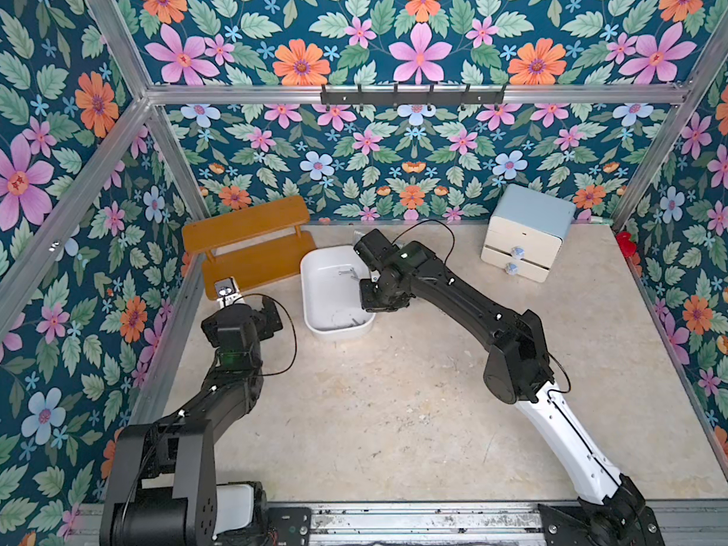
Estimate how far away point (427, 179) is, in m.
1.156
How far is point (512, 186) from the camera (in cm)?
108.6
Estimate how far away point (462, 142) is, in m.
1.071
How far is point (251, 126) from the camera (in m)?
1.031
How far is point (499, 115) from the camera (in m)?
1.019
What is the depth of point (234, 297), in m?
0.779
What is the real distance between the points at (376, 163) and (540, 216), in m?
0.427
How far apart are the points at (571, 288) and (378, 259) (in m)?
0.580
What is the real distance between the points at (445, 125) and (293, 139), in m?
0.371
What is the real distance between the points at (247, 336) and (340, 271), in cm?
42.9
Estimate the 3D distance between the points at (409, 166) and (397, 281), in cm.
48.2
